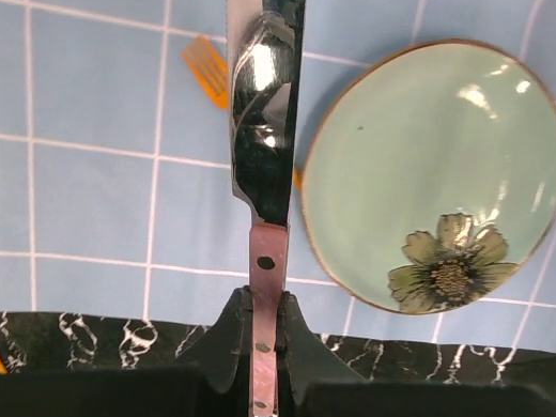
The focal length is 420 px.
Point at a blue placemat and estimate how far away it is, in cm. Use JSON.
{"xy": [116, 218], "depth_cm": 30.2}
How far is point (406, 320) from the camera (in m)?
0.358
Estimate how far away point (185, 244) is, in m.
0.314
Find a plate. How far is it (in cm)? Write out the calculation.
Pixel: (434, 174)
Endpoints: (333, 278), (534, 76)
Apparent span = √((534 − 333)² + (278 − 76)²) = 285 px
Actual span ≈ 19.7 cm
Distance from the camera = focal length × actual span / apparent span = 420 × 19.7 / 285 = 29.0 cm
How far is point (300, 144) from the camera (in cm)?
30.0
